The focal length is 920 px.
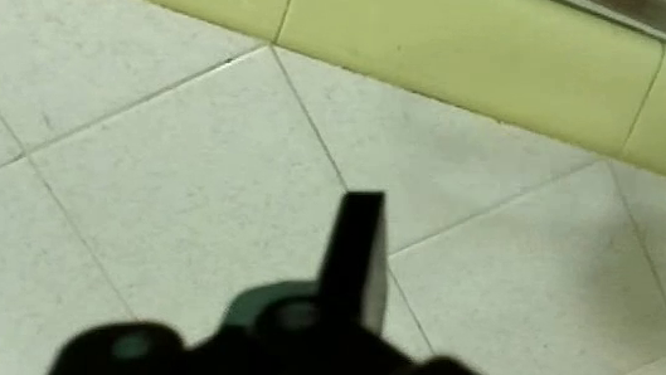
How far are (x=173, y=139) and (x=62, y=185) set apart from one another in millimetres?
49

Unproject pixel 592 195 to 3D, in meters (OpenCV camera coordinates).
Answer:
(0.115, 0.004, 0.400)

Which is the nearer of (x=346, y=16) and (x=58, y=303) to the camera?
(x=346, y=16)

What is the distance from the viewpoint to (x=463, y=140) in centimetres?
39.0

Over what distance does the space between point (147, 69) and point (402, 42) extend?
102 mm

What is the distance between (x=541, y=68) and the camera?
1.230 ft

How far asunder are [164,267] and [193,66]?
9.0cm

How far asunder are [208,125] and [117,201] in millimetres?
50

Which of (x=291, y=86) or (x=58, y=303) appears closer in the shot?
(x=291, y=86)

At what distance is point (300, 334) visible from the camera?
0.115 meters

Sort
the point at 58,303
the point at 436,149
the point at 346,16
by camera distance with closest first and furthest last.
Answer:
1. the point at 346,16
2. the point at 436,149
3. the point at 58,303

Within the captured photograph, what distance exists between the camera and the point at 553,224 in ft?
1.329

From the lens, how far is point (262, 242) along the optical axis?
1.333ft

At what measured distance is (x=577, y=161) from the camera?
1.291 ft

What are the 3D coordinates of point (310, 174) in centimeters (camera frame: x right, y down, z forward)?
(-0.9, -0.6, 39.5)

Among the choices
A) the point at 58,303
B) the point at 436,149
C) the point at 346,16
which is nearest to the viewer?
the point at 346,16

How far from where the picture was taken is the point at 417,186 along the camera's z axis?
1.304 feet

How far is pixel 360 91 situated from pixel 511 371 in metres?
0.155

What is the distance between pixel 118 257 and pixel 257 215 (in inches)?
2.38

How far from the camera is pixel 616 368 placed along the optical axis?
0.434 meters

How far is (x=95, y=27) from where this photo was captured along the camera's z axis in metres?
0.371

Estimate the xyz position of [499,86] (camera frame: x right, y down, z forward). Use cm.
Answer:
(6.9, -4.2, 37.8)

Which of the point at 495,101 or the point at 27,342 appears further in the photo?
the point at 27,342
